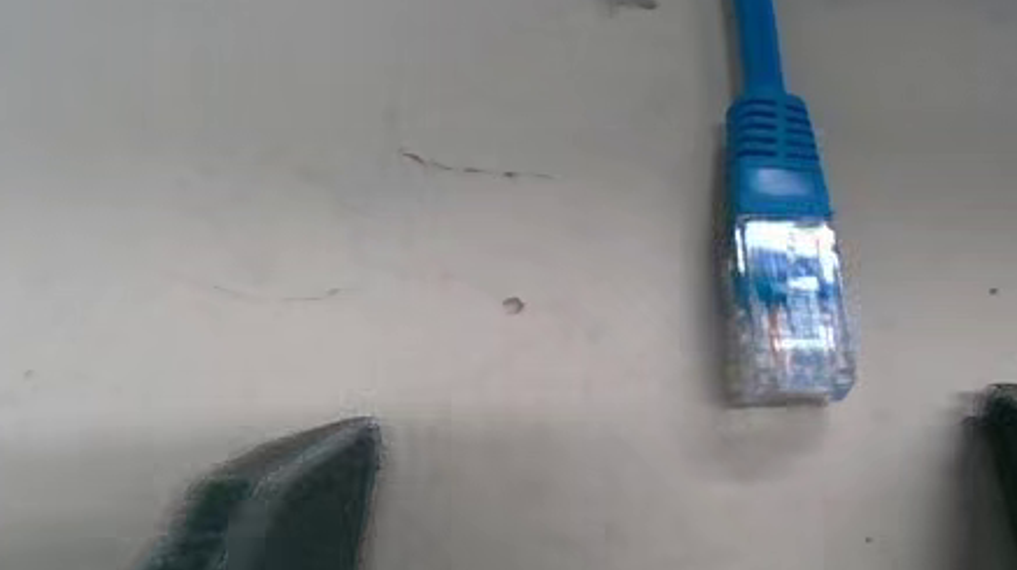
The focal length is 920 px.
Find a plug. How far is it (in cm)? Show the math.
Pixel: (787, 308)
Edges: (724, 249), (836, 247)
Size in pixels = sqrt((836 - 724)^2 + (249 - 247)^2) = 112 px
Physical size ≈ 1.3 cm
Depth = focal length * physical size / size in pixels = 920 * 1.3 / 112 = 10.7 cm
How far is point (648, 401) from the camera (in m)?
0.10
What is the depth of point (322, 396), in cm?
10.6
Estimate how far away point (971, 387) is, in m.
0.10
